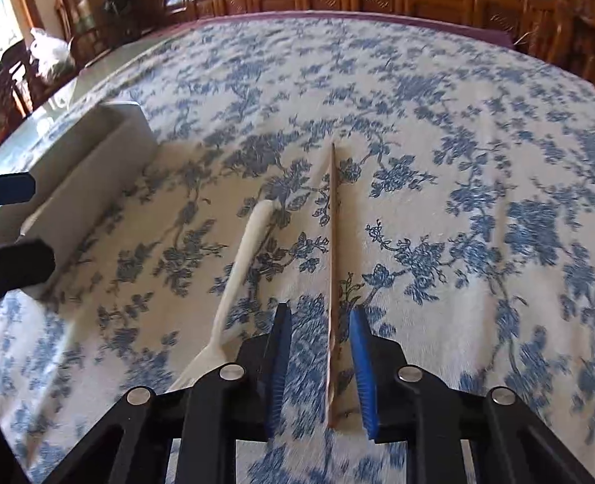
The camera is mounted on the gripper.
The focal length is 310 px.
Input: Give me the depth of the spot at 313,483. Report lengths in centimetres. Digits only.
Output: 11.3
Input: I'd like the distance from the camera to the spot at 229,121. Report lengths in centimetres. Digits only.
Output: 30.0
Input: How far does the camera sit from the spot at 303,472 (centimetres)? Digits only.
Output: 11.7
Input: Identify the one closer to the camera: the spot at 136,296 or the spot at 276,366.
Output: spot at 276,366
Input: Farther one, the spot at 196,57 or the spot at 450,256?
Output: spot at 196,57
